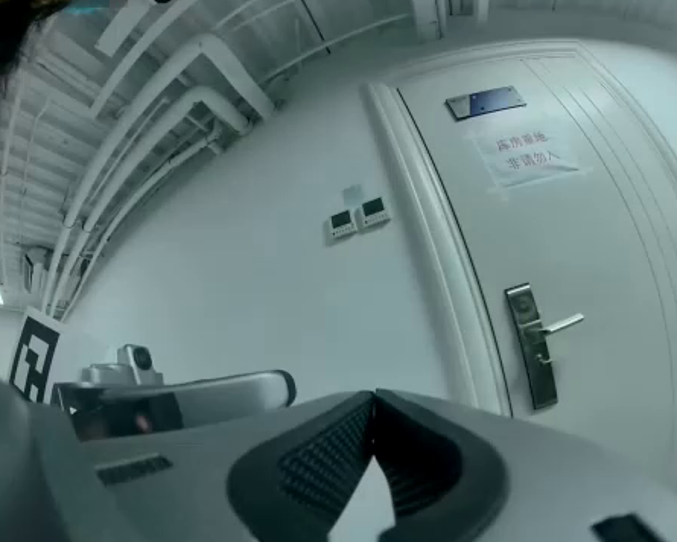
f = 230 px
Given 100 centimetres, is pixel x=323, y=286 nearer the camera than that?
yep
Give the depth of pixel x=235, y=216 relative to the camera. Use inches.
The depth of pixel x=235, y=216 is 39 inches.
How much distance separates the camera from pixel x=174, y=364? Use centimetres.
In this image, the depth of pixel x=174, y=364 is roughly 101 centimetres.
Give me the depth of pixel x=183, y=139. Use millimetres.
From where the picture was taken, pixel x=183, y=139 is about 1128 millimetres away.
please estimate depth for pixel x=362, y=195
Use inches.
Pixel x=362, y=195 has a depth from the camera of 29 inches.
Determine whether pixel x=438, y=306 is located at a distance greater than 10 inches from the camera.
yep
